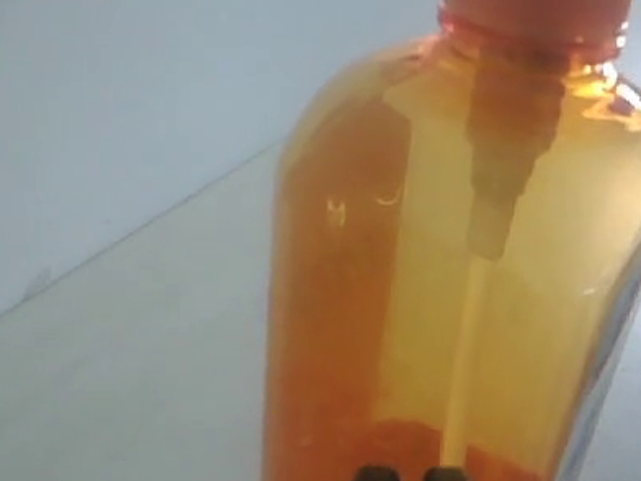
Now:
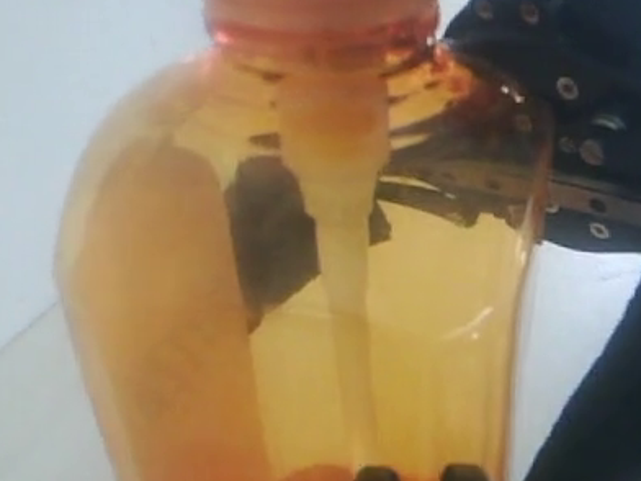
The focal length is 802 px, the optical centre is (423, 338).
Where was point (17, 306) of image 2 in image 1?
[101, 228]
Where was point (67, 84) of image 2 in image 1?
[178, 40]
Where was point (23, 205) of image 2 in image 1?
[124, 139]
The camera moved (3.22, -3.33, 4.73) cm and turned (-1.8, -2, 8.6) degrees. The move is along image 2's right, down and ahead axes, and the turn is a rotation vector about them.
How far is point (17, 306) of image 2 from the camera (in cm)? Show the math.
In image 1: (101, 228)
Lens distortion: small
Corrected for the turn = (101, 228) rotated by (1.8, 2, -8.6) degrees = (117, 251)
Parallax in x = 117 - 17 = 100 px
Pixels from centre = 117 - 423 = -306 px
Depth = (focal length * move right - pixels from centre * move ahead) / parallax = (802 * 3.22 - (-306) * 4.73) / 100 = (2582.44 - (-1447.38)) / 100 = 4029.82 / 100 = 40.3 cm
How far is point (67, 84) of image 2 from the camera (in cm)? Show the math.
In image 1: (178, 40)
Lens distortion: small
Corrected for the turn = (178, 40) rotated by (1.8, 2, -8.6) degrees = (162, 53)
Parallax in x = 162 - 67 = 95 px
Pixels from centre = 162 - 423 = -261 px
Depth = (focal length * move right - pixels from centre * move ahead) / parallax = (802 * 3.22 - (-261) * 4.73) / 95 = (2582.44 - (-1234.53)) / 95 = 3816.97 / 95 = 40.2 cm
